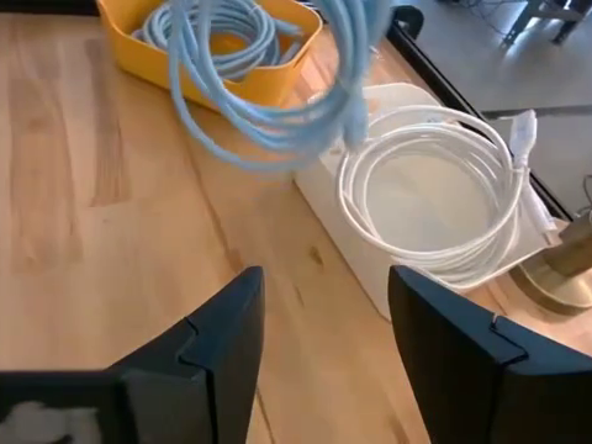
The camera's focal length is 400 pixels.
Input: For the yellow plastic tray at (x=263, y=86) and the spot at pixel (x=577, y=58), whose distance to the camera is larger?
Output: the spot at pixel (x=577, y=58)
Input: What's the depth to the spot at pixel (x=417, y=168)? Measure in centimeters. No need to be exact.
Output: around 40 cm
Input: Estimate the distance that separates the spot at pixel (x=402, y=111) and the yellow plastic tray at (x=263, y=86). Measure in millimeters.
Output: around 130 mm
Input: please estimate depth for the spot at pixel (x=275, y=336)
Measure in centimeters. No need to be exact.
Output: around 28 cm
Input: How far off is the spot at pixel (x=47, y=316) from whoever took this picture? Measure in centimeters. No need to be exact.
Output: around 26 cm
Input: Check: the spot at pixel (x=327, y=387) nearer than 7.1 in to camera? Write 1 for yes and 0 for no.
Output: 0
